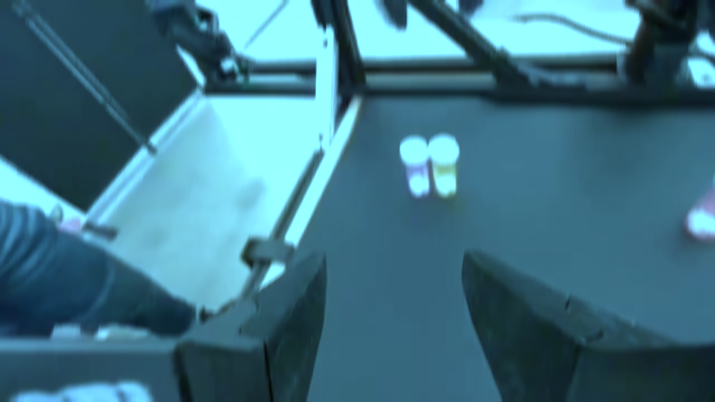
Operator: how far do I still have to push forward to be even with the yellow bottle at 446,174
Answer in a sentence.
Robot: Counting only the direction the gripper points, the yellow bottle at 446,174 is ahead of the jaw tips by 25.4 cm.
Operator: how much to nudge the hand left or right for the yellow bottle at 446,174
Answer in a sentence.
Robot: The TCP must translate sideways to align with the yellow bottle at 446,174, by 7.6 cm to the right.
